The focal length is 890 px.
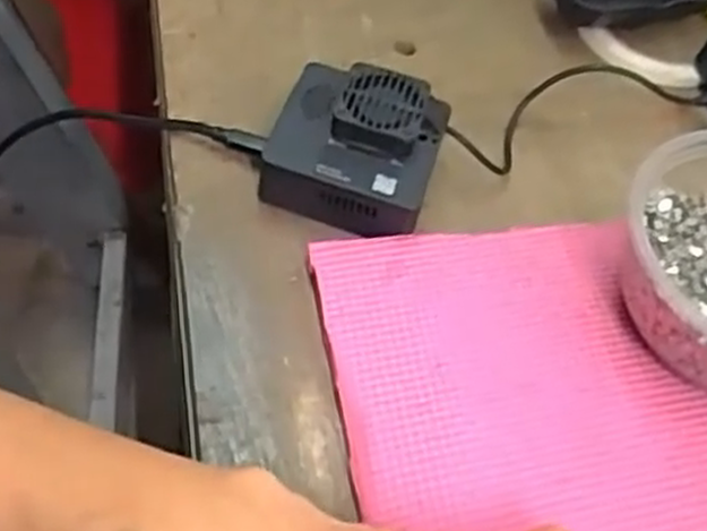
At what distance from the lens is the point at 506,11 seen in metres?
0.530

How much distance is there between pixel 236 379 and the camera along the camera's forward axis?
15.08 inches

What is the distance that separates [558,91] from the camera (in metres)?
0.491

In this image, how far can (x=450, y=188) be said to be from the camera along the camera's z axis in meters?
0.454

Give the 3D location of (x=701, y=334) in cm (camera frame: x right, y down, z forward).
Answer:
(13.4, 2.5, 36.7)

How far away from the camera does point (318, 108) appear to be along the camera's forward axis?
0.425m

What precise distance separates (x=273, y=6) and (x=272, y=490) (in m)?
0.306

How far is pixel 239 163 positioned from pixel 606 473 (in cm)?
21.3

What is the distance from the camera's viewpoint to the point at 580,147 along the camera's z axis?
48.3 centimetres

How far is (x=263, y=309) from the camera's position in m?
0.400

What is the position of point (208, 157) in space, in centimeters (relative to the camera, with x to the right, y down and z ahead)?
(-7.3, -5.4, 43.9)

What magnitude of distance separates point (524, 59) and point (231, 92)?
0.172 meters

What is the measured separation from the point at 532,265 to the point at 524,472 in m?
0.097

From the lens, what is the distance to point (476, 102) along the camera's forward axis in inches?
19.44

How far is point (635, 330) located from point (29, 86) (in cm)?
57.9

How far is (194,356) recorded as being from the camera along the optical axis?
38.6 centimetres

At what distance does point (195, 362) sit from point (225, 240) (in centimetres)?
6.4

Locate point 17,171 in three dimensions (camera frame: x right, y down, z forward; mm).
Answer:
(-367, -102, 936)
